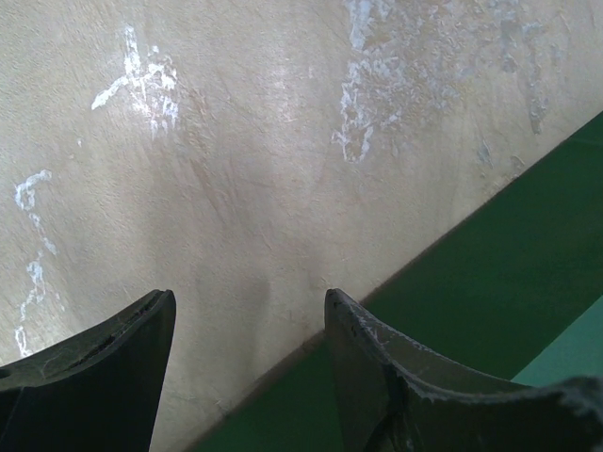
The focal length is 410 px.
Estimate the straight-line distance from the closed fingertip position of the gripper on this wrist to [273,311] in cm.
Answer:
5.5

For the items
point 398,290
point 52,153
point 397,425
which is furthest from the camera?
point 398,290

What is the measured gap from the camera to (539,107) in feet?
0.73

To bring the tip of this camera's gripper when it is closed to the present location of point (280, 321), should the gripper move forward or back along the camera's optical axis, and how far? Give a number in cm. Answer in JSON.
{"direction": "forward", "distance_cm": 5.4}

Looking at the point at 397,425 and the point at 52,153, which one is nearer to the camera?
the point at 397,425

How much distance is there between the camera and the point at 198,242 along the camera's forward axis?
18.1 cm

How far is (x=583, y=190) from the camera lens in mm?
192

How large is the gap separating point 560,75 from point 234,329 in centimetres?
21.4

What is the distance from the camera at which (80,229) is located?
0.539 feet

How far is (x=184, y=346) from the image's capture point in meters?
0.19

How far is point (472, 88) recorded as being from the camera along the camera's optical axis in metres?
0.21

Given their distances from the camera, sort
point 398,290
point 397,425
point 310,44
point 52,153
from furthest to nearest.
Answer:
point 398,290
point 310,44
point 52,153
point 397,425

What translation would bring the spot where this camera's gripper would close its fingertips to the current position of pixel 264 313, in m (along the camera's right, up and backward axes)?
(0.001, -0.017, -0.051)

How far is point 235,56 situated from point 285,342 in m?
0.14

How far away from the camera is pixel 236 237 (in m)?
0.19

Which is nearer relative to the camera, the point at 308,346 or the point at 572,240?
the point at 572,240

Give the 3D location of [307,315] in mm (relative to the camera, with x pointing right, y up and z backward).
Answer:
(3, -45, -205)

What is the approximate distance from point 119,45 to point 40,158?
5.5 centimetres

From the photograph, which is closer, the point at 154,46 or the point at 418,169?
the point at 154,46

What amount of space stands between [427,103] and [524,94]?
5.7cm

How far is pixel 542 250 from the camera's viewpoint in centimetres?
17.5

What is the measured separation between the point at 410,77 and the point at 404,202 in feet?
0.20

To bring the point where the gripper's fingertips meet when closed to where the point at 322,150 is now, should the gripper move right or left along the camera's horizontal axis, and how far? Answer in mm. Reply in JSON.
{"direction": "right", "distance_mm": 29}

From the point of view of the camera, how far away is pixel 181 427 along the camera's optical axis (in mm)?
196

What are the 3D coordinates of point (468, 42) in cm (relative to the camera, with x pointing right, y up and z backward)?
(8.1, 8.9, -20.3)

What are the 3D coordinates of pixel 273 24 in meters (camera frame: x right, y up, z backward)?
(-0.012, 0.086, -0.173)

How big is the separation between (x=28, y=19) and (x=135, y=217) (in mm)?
85
